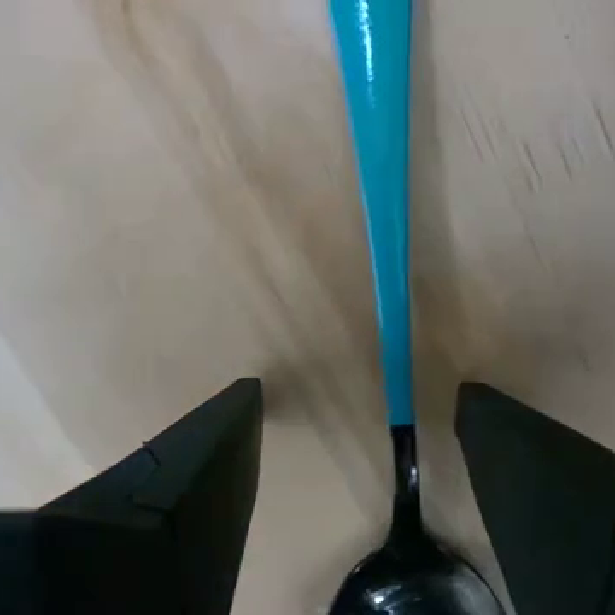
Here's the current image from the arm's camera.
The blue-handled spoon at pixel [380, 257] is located 3.3 centimeters from the end effector's fingertips.
